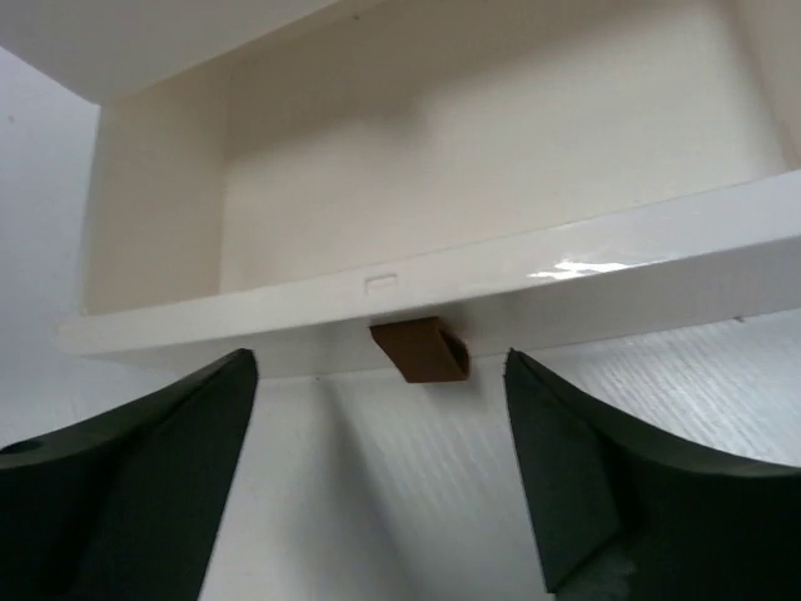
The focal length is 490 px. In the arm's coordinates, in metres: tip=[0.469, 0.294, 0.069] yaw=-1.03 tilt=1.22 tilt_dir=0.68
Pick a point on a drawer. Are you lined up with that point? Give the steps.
Drawer: at (541, 172)
Going straight down, the gripper lands at: (391, 367)
Offset right in the image ≈ 0.049 m
Offset up in the image ≈ 0.080 m
Image right, in the arm's axes = (cos(yaw), sin(yaw)) = (cos(-1.03), sin(-1.03)) = (0.515, -0.857)
Image up, in the arm's axes = (-sin(yaw), cos(yaw)) = (0.857, 0.515)
Move = offset right · image right + offset up · image up = 0.049 · (0.515, -0.857) + 0.080 · (0.857, 0.515) = (0.094, -0.001) m
Goal = tip + move = (0.469, 0.294) + (0.094, -0.001) = (0.563, 0.293) m
Distance to move = √(0.094² + (-0.001)²) = 0.094 m
Lined up (within 0.02 m)? 0.094 ≥ 0.02, so no
